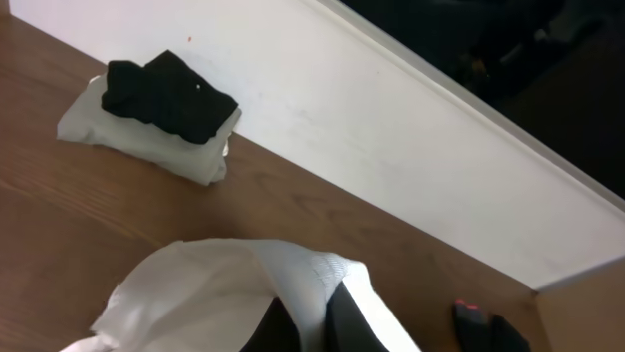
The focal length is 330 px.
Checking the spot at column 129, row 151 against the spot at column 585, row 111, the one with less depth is the spot at column 129, row 151.
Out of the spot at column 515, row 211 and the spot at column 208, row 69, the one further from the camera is the spot at column 515, row 211.
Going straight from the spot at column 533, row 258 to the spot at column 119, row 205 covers 1112 millimetres.
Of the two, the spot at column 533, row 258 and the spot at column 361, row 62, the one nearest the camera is the spot at column 361, row 62.
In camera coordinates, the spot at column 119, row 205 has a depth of 561 millimetres.
